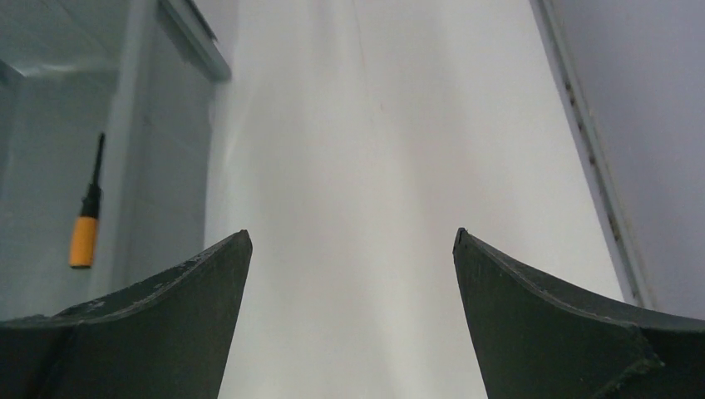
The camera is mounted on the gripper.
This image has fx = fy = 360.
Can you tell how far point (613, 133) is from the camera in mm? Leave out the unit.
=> 400
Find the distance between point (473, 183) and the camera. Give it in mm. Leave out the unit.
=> 395
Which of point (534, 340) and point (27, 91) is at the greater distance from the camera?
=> point (27, 91)
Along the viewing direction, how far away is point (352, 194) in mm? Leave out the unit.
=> 398
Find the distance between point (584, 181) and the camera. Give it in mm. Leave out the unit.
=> 390
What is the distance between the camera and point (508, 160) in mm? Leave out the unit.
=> 400
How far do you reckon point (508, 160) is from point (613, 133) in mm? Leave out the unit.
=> 124
